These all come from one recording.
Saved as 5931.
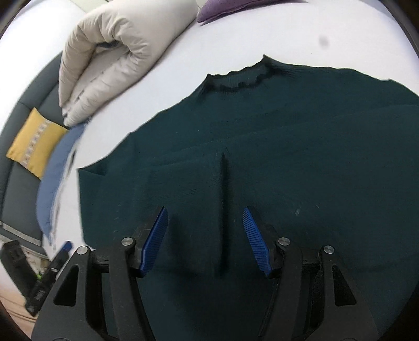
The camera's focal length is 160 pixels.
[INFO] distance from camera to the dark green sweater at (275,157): 0.134 metres.
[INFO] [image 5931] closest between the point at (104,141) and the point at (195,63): The point at (195,63).
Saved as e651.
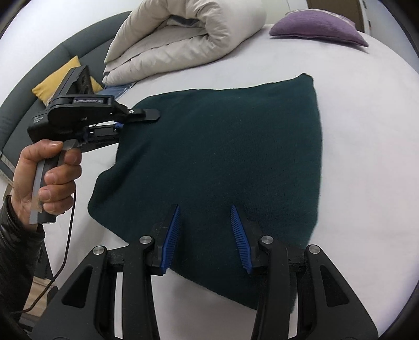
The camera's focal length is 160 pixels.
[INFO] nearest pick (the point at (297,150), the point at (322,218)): The point at (322,218).
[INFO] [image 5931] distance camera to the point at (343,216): 0.091 metres.
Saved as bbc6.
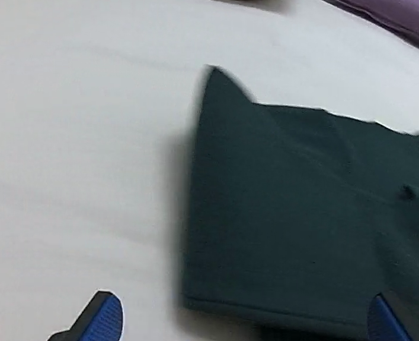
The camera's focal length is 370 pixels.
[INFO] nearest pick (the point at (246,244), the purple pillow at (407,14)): The point at (246,244).
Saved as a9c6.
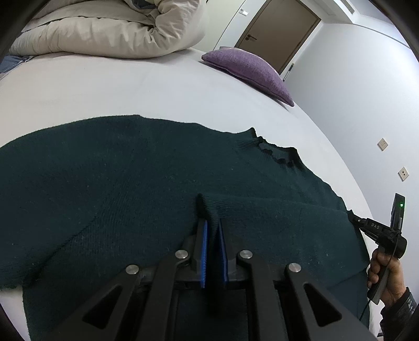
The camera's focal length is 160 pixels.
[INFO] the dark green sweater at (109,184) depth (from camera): 0.093 metres.
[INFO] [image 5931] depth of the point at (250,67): 0.197 metres.
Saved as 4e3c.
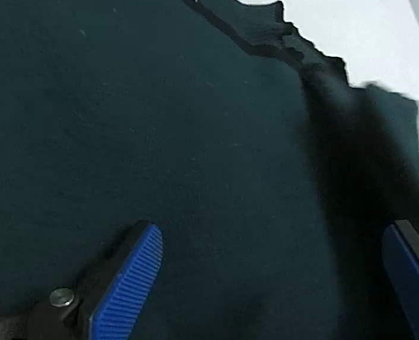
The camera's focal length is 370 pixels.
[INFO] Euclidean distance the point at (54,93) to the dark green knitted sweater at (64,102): 0.005 metres.
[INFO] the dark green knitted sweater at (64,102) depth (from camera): 0.114 metres.
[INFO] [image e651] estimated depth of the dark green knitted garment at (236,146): 0.165 metres.
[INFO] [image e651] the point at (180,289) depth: 0.117 metres.
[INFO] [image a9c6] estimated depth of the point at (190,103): 0.222 metres.
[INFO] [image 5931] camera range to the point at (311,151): 0.116 metres.
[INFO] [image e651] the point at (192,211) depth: 0.157 metres.
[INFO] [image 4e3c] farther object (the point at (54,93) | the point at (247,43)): The point at (247,43).
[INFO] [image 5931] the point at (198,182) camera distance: 0.155 metres.
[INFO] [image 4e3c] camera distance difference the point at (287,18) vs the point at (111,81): 0.151 metres.
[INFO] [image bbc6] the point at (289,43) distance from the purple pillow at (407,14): 0.397 metres.
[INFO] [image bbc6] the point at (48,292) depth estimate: 0.146 metres.
